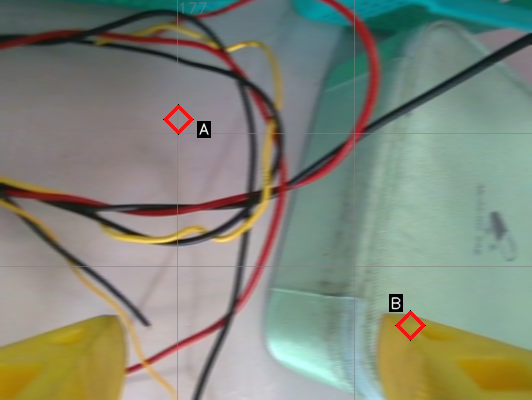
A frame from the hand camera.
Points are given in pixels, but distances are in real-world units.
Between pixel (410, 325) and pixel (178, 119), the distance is 21.8 cm.
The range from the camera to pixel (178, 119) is 27.0 cm.
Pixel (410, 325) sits 8.5 cm from the camera.
